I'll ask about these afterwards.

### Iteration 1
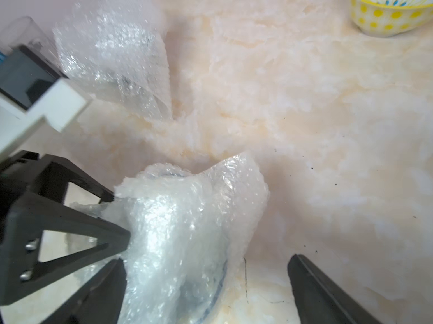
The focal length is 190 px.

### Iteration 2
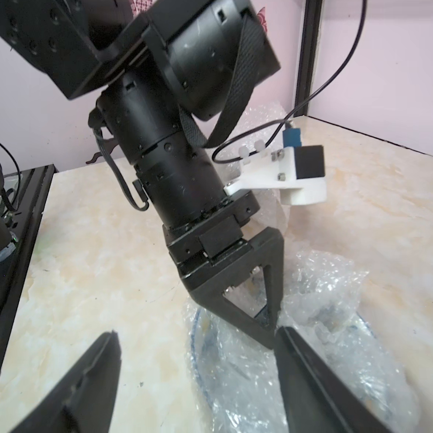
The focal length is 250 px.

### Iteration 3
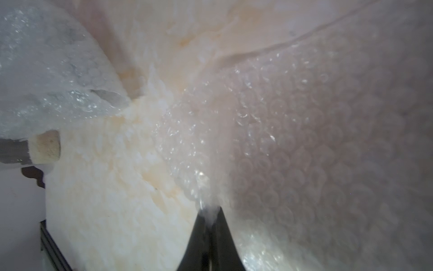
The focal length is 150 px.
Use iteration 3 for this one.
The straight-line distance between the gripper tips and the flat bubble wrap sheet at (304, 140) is 7.0 cm.
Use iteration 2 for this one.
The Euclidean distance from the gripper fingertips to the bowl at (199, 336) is 8.7 cm.
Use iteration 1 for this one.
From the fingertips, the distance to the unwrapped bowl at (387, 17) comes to 30.7 cm.
